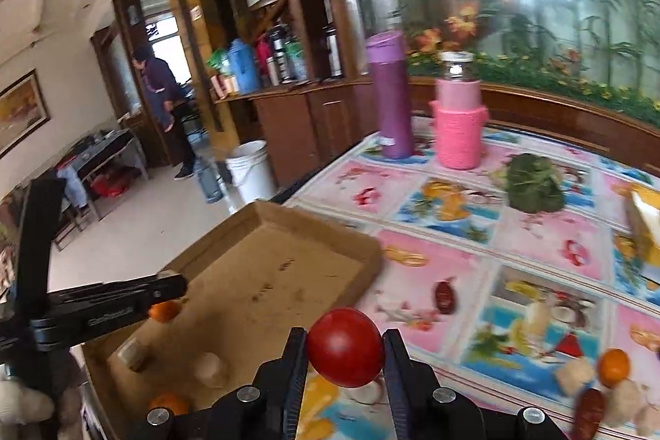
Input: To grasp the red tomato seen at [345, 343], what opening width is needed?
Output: 2.9 cm.
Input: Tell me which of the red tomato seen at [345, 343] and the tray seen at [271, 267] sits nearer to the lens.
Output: The red tomato.
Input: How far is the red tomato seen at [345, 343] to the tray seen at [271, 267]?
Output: 24.4 cm.
